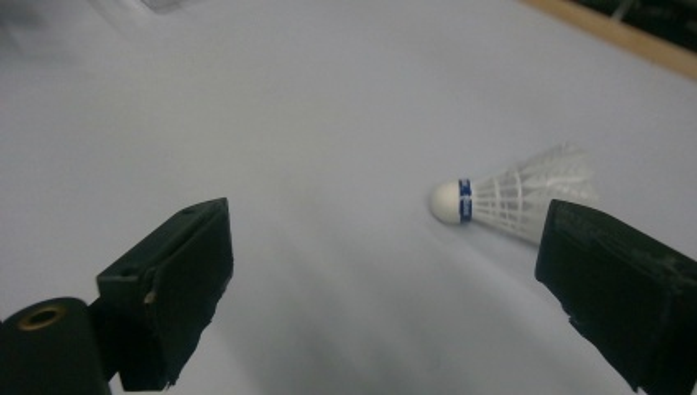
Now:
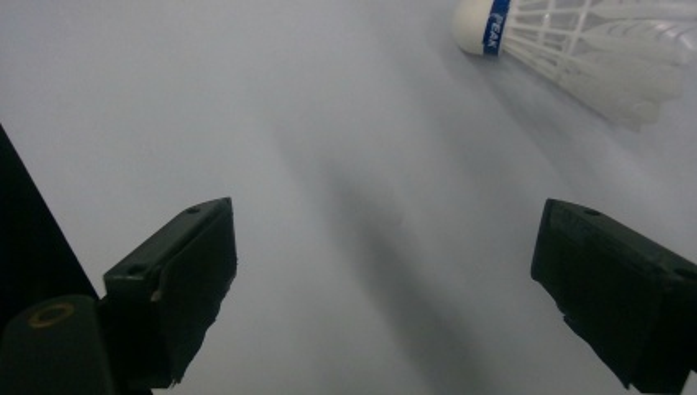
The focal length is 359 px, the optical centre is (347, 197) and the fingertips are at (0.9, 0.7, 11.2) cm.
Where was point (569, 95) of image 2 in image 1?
[528, 242]
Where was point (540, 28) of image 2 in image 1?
[495, 199]
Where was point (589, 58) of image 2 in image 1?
[534, 211]
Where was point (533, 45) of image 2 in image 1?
[494, 210]
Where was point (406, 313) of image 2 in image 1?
out of view
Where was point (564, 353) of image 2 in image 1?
out of view
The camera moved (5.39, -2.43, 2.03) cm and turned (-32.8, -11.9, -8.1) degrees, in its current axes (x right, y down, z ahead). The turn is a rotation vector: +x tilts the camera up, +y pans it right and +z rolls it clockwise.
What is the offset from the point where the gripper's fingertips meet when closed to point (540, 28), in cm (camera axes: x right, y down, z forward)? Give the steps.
Same point in image 1: (495, 199)
Lens distortion: small
Without the rotation = (495, 199) rotated by (32.8, 11.9, 8.1) degrees = (646, -10)
Disparity in x = 646 − 540 = 106 px
Pixels from centre = 646 − 347 = 299 px
Depth = (focal length × move right − pixels from centre × move ahead) / disparity = (359 × 5.39 − 299 × 2.03) / 106 = (1935.01 − 606.97) / 106 = 1328.04 / 106 = 12.5 cm
Right of the camera = (x − centre x) × depth / focal length = (540 − 347) × 12.5 / 359 = 6.7 cm
Down from the camera = (y − centre y) × depth / focal length = (28 − 197) × 12.5 / 359 = -5.9 cm
From the fingertips = (right, down, depth) − fingertips = (6.7, -5.9, 12.5) − (0.9, 0.7, 11.2) = (5.8, -6.6, 1.3) cm
Would closing now pinch that exact spot? no
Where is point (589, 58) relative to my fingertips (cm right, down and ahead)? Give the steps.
Same point in image 1: (534, 211)
Lens distortion: small
Without the rotation = (534, 211) rotated by (32.8, 11.9, 8.1) degrees = (694, 13)
Disparity in x = 694 − 589 = 105 px
Pixels from centre = 694 − 347 = 347 px
Depth = (focal length × move right − pixels from centre × move ahead) / disparity = (359 × 5.39 − 347 × 2.03) / 105 = (1935.01 − 704.41) / 105 = 1230.6 / 105 = 11.7 cm
Right of the camera = (x − centre x) × depth / focal length = (589 − 347) × 11.7 / 359 = 7.9 cm
Down from the camera = (y − centre y) × depth / focal length = (58 − 197) × 11.7 / 359 = -4.5 cm
From the fingertips = (right, down, depth) − fingertips = (7.9, -4.5, 11.7) − (0.9, 0.7, 11.2) = (7.0, -5.2, 0.5) cm
Would closing now pinch that exact spot? no
